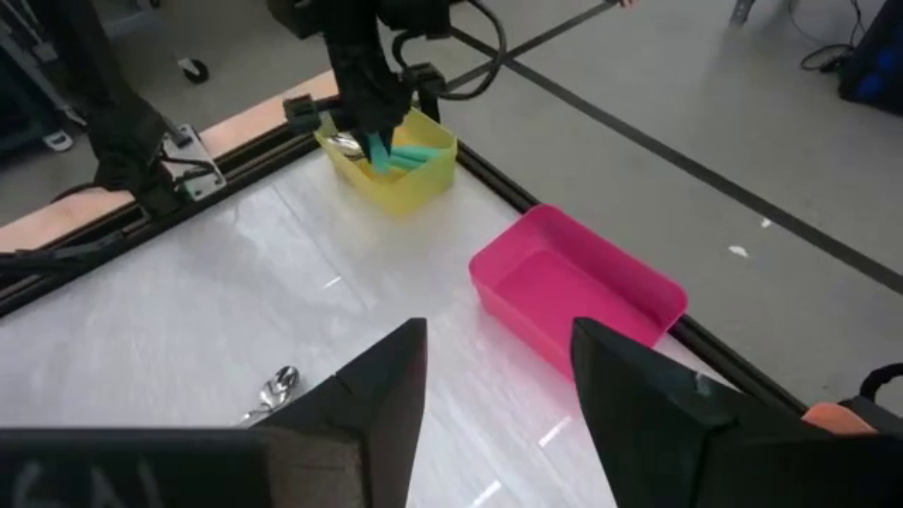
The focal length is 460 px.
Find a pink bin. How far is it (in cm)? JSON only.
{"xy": [553, 275], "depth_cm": 52.6}
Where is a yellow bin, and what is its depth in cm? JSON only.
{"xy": [402, 189], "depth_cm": 57.1}
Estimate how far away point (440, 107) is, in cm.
216.2
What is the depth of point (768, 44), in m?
2.217
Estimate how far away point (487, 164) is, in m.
0.631
